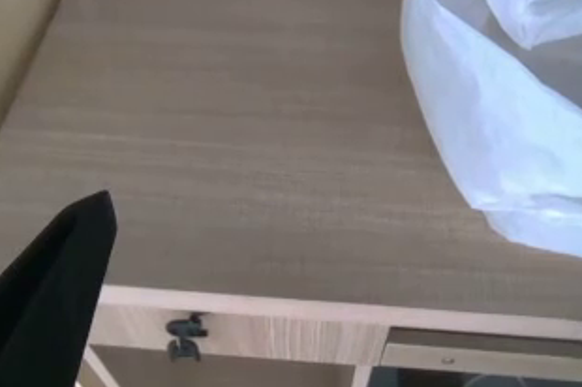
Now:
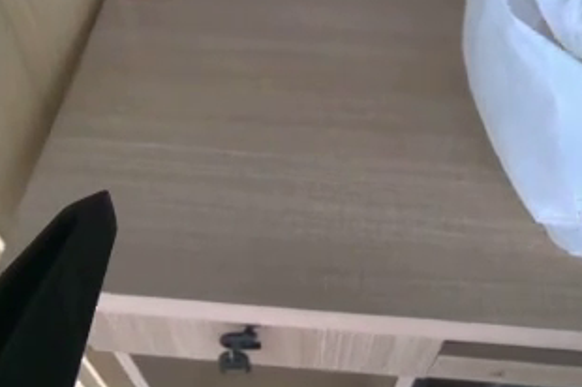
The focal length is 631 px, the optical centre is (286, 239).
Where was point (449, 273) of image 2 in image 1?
[389, 259]
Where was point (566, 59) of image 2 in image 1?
[493, 48]
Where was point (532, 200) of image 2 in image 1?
[466, 187]
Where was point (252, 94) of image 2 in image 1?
[204, 87]
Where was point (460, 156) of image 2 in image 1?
[407, 146]
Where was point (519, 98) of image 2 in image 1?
[449, 85]
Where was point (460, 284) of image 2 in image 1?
[400, 270]
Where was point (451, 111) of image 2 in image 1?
[400, 102]
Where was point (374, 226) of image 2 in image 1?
[318, 214]
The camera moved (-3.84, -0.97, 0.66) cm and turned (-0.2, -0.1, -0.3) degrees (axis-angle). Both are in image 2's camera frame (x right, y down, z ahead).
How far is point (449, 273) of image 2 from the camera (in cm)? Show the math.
Same point in image 1: (389, 259)
Lens distortion: small
With the camera's turn undone = (389, 259) rotated by (0.2, 0.1, 0.3) degrees = (390, 257)
Parallax in x = 390 − 449 = -59 px
Pixels from centre = 390 − 286 = 104 px
Depth = (focal length × move right − pixels from centre × move ahead) / parallax = (631 × (-3.84) − 104 × 0.66) / (-59) = (-2423.04 − 68.64) / (-59) = -2491.68 / (-59) = 42.2 cm
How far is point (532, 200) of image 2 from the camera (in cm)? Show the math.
Same point in image 1: (466, 187)
Lens distortion: small
With the camera's turn undone = (466, 187) rotated by (0.2, 0.1, 0.3) degrees = (468, 186)
Parallax in x = 468 − 532 = -64 px
Pixels from centre = 468 − 286 = 182 px
Depth = (focal length × move right − pixels from centre × move ahead) / parallax = (631 × (-3.84) − 182 × 0.66) / (-64) = (-2423.04 − 120.12) / (-64) = -2543.16 / (-64) = 39.7 cm
